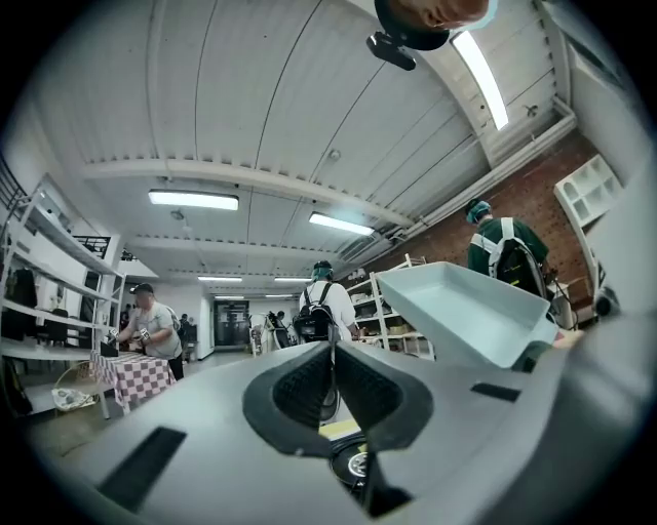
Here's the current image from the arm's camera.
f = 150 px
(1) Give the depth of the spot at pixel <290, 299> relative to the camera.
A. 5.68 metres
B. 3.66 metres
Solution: A
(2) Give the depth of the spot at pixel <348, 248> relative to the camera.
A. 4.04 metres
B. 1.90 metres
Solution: A
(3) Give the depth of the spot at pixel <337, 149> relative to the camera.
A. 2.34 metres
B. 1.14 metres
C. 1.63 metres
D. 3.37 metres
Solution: C
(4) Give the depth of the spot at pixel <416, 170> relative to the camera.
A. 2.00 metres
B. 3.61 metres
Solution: A
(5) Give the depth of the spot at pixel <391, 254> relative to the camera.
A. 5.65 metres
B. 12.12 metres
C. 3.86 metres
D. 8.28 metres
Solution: C
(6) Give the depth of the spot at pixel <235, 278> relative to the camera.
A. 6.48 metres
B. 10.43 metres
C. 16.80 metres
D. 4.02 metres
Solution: D
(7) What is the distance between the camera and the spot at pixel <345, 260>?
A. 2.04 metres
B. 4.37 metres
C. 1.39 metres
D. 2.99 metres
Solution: B
